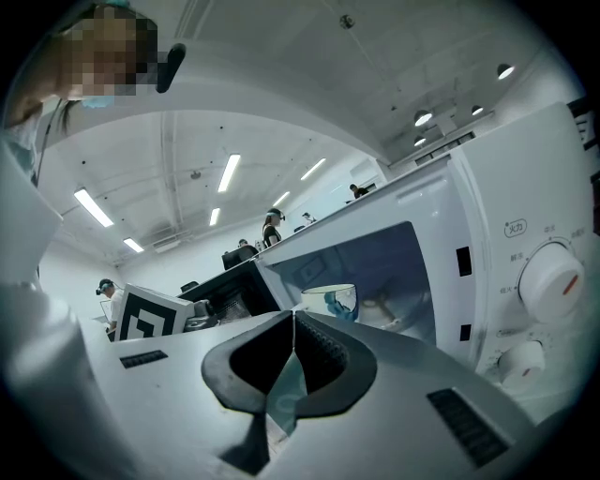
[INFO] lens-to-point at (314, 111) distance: 131 centimeters.
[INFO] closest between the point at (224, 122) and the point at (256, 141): The point at (224, 122).
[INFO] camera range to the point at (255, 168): 382 centimeters.
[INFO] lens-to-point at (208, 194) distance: 385 centimeters.
